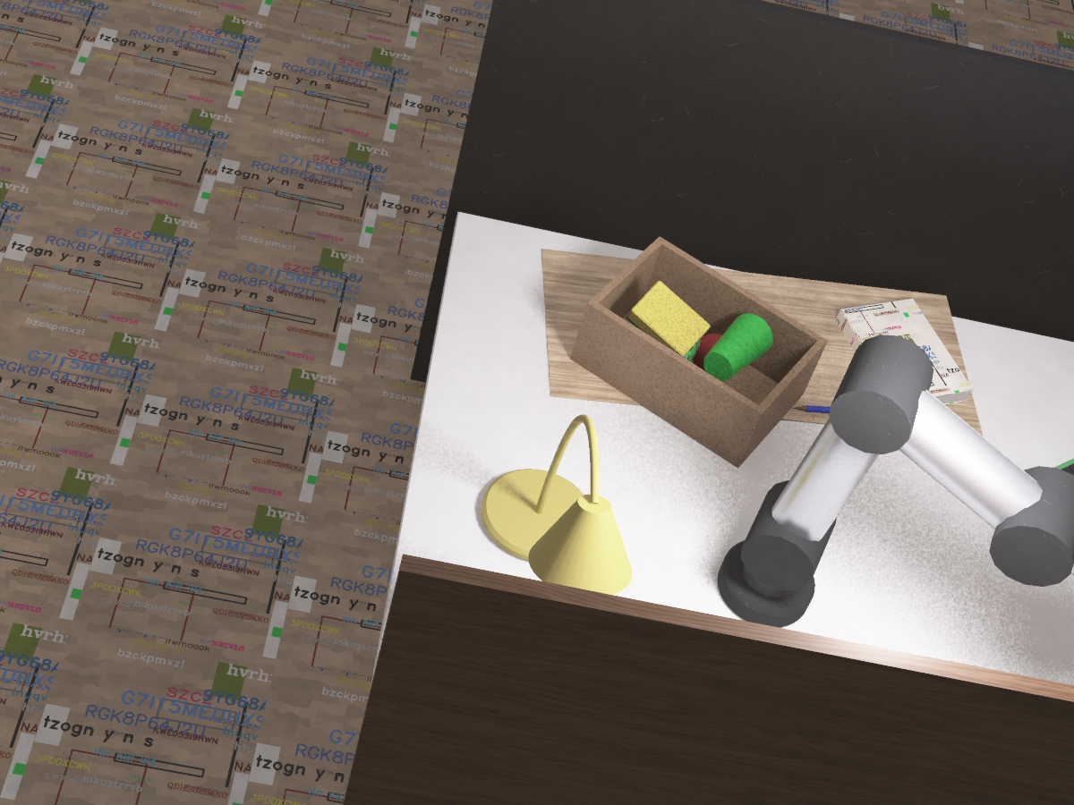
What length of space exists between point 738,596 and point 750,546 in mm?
100

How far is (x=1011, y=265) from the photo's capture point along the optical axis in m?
3.35

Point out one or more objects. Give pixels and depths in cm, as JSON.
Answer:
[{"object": "sponge", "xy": [668, 319], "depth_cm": 268.1}]

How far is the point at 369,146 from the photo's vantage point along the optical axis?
4158 mm

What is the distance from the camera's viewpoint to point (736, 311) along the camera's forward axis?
2.78 meters

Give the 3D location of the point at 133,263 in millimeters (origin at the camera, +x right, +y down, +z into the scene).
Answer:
(-820, -283, 3778)

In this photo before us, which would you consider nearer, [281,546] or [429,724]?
[429,724]

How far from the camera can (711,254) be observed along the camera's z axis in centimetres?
339.8

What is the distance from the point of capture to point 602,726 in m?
1.91

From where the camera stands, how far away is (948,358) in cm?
288.7

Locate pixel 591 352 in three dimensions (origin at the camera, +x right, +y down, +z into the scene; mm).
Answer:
(79, -73, 2727)

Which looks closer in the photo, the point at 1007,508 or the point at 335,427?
the point at 1007,508

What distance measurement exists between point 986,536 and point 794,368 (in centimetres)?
37.3

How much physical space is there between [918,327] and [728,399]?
18.22 inches

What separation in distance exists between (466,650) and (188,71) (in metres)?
2.67

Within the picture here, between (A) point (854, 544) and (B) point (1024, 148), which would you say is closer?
(A) point (854, 544)

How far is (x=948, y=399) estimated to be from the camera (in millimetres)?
2849

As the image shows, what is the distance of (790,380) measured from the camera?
2.65 meters
